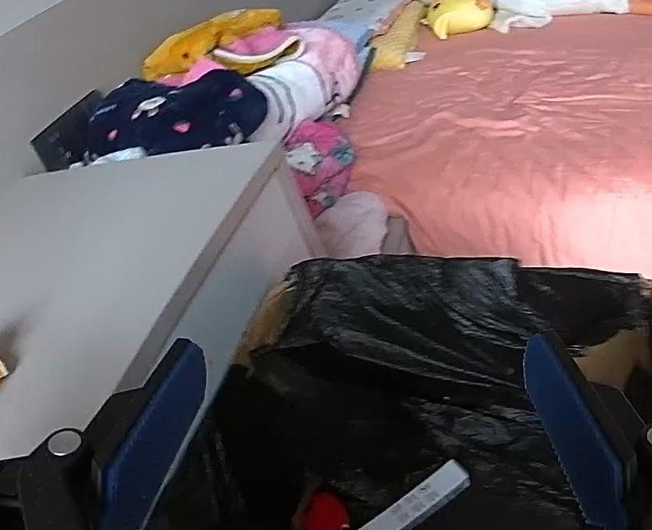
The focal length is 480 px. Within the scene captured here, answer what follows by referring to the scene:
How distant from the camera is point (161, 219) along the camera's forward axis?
396 millimetres

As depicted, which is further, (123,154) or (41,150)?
(41,150)

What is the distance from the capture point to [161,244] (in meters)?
0.368

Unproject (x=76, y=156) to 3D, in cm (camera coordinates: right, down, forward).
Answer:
(-43.6, -17.5, 73.7)

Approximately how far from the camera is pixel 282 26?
3.176ft

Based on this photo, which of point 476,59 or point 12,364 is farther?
point 476,59

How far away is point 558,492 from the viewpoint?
391 mm

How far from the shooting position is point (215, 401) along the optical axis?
0.357 meters

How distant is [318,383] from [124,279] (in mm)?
190

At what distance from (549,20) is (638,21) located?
0.923 feet

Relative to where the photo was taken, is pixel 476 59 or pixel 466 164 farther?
pixel 476 59

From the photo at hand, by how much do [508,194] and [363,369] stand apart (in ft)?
1.470

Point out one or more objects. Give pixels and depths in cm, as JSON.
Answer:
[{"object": "bed sheet", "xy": [637, 127], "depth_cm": 73.0}]

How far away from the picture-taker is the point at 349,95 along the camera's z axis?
106.0 centimetres

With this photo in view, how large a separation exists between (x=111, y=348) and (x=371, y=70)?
1098mm

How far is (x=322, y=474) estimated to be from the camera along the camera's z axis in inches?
18.04

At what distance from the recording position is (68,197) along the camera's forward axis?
0.514m

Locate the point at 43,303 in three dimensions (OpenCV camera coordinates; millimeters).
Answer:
(-245, 38, 364)
